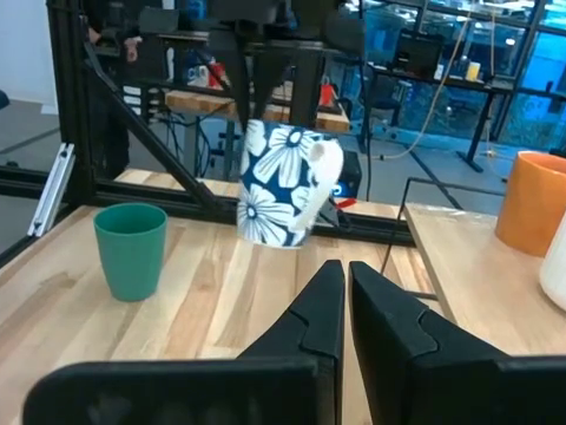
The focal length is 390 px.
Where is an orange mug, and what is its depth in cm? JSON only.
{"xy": [548, 177], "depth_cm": 38.1}
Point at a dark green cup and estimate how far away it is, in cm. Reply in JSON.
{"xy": [126, 257], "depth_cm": 42.6}
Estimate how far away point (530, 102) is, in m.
4.46
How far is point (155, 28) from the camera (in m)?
0.30
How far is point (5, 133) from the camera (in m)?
3.07
